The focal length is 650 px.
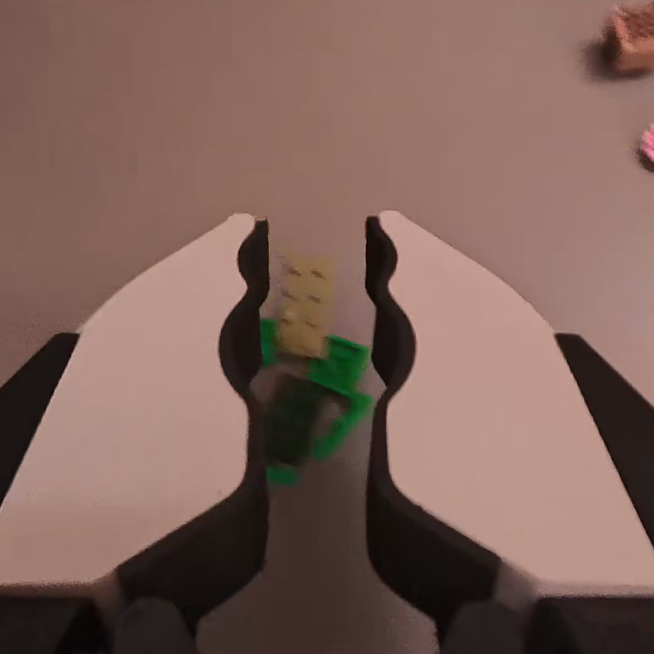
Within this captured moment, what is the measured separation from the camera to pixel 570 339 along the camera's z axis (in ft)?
0.314

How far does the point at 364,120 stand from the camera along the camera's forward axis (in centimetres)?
22.1

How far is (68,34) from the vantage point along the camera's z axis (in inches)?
9.53

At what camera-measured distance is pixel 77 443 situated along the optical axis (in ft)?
0.257

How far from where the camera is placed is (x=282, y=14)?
9.17 inches
